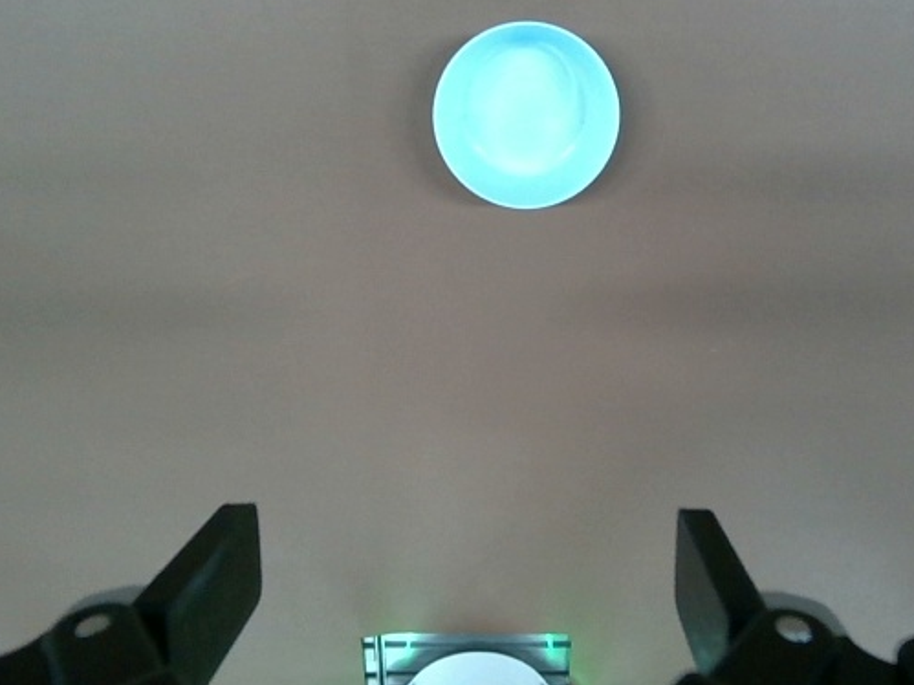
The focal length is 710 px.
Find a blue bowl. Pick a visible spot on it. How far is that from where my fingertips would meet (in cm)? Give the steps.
Where the fingertips would meet: pixel (474, 524), depth ≈ 16.4 cm
Blue bowl: pixel (528, 118), depth ≈ 49.8 cm
Ahead = object depth - fingertip depth = 49.8 - 16.4 = 33.4 cm
Right of the fingertips ≈ 1.6 cm
Down from the fingertips ≈ -16.4 cm
Distance = sqrt(ahead^2 + right^2 + down^2) = sqrt(33.4^2 + 1.6^2 + (-16.4)^2) = 37.2 cm
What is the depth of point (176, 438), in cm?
58.0
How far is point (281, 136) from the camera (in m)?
0.499
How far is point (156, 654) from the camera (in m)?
0.106
